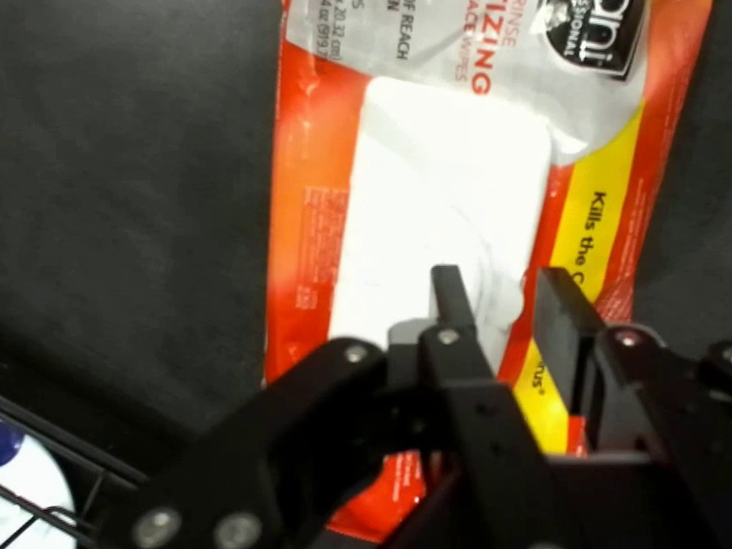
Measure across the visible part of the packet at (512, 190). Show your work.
Physical size ≈ 12.7 cm
Edge pixels: (273, 185), (655, 194)
Size in pixels = √((655 − 273)² + (194 − 185)²) = 382 px
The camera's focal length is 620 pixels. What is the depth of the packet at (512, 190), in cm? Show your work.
Depth = focal length × physical size ÷ size in pixels = 620 × 12.7 ÷ 382 = 20.6 cm
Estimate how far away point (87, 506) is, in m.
0.271
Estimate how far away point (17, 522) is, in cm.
27.1
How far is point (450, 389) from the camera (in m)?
0.102
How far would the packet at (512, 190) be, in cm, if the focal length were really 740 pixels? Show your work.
Depth = focal length × physical size ÷ size in pixels = 740 × 12.7 ÷ 382 = 24.6 cm
